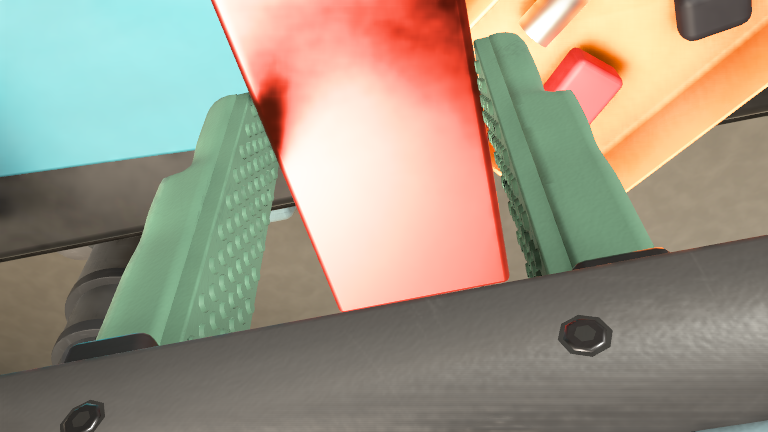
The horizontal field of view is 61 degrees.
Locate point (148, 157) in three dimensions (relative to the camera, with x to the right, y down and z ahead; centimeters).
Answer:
(-18.5, -4.6, 51.0)

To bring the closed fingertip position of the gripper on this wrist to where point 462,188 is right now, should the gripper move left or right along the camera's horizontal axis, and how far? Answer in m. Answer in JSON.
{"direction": "right", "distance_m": 0.023}

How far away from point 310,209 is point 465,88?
0.049 m

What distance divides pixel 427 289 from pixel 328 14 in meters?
0.083

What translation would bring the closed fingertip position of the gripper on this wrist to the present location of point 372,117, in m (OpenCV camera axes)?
(0.001, 0.004, -0.004)

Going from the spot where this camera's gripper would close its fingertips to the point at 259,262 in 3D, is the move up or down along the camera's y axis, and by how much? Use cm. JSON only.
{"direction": "down", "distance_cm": 3.5}

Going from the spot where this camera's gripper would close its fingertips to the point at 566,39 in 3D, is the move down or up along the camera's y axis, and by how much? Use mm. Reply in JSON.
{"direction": "up", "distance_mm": 97}

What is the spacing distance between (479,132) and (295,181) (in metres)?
0.045

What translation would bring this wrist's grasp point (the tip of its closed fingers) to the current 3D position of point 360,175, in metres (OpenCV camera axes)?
(-0.003, 0.016, 0.006)

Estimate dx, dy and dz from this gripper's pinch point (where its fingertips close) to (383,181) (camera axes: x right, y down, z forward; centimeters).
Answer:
(0.3, 1.8, 0.8)

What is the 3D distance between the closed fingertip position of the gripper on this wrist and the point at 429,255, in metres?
0.046

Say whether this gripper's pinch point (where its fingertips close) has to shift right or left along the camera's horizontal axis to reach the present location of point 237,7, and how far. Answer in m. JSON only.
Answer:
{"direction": "left", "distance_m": 0.026}

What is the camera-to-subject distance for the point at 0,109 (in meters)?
0.471

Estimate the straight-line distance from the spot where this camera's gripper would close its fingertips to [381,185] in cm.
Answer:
2.1

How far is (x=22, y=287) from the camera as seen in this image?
1.671 metres

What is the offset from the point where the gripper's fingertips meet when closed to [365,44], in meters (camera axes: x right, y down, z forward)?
(-0.001, -0.010, -0.015)

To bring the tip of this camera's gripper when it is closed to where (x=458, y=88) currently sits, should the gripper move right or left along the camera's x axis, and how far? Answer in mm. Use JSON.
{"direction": "right", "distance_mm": 20}

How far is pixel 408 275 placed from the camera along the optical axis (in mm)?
179

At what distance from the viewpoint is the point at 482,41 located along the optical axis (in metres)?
0.139

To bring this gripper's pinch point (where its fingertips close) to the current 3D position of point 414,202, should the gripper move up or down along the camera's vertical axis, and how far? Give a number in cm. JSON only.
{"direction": "down", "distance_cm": 2.3}
